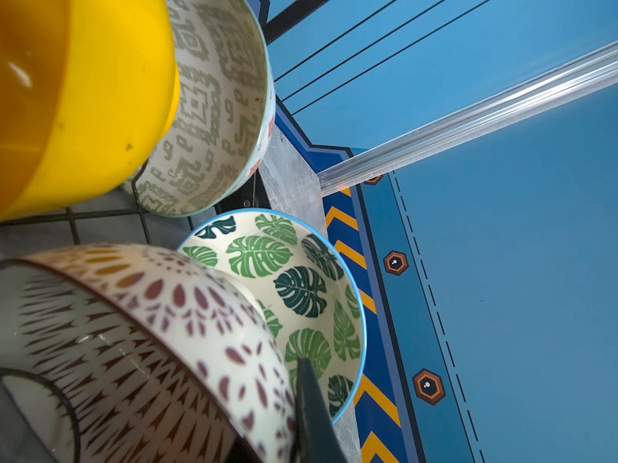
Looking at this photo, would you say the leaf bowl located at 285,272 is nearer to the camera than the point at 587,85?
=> Yes.
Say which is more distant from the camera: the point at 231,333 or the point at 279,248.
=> point at 279,248
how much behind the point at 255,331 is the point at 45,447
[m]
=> 0.031
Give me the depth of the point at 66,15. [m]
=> 0.052
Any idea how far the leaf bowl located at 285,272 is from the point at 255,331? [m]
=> 0.114
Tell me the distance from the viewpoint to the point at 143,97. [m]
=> 0.076
